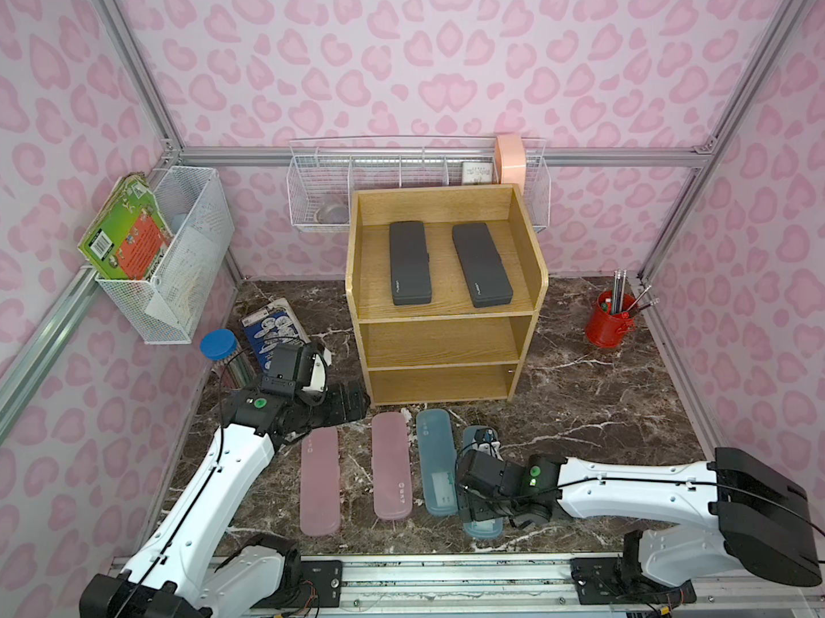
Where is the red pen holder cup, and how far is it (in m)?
(610, 320), 1.027 m
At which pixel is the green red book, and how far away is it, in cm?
(127, 236), 73.3 cm
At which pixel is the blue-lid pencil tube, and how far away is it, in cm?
(232, 368), 87.5 cm
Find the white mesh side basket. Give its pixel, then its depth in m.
(166, 307), 0.736 m
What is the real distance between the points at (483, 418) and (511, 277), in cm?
34.9
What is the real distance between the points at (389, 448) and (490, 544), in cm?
26.6
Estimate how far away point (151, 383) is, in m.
0.899
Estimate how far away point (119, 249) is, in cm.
71.5
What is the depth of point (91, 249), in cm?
65.7
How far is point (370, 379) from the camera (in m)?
0.874
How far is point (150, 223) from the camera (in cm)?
78.9
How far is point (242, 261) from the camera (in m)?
1.229
